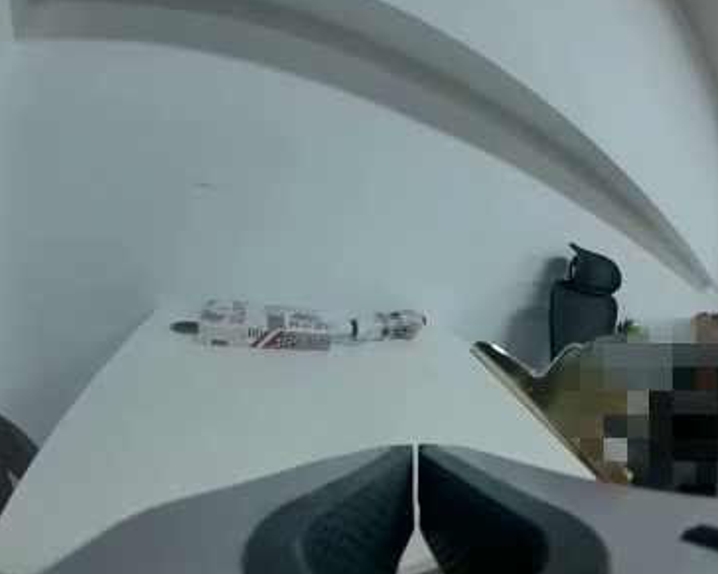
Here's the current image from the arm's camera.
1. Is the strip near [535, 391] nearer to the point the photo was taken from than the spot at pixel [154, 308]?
yep
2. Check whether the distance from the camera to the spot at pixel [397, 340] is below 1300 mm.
yep
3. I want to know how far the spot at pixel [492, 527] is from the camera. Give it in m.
About 0.060 m.
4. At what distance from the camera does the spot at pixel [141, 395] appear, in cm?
It's 34.1 cm away.
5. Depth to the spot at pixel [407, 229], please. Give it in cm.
78.3 cm.
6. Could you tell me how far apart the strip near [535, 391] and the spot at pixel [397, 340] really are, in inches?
21.5 in
